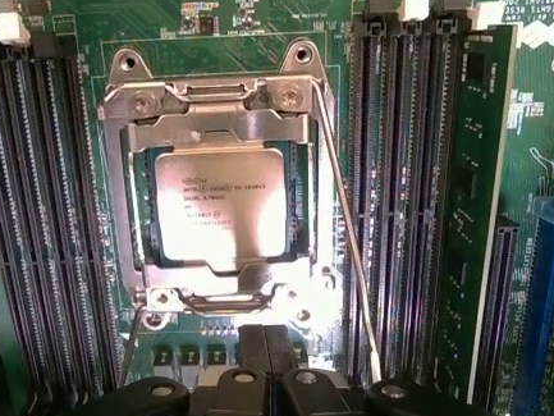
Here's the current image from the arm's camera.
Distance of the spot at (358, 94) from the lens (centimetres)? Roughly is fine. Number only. 16
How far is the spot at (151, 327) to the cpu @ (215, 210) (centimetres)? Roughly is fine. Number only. 6
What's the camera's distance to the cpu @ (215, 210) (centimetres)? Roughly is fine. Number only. 17
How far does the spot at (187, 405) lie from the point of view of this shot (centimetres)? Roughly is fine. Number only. 10
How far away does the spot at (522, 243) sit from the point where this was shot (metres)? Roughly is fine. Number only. 0.19
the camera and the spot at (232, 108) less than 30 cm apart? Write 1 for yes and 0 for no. 1
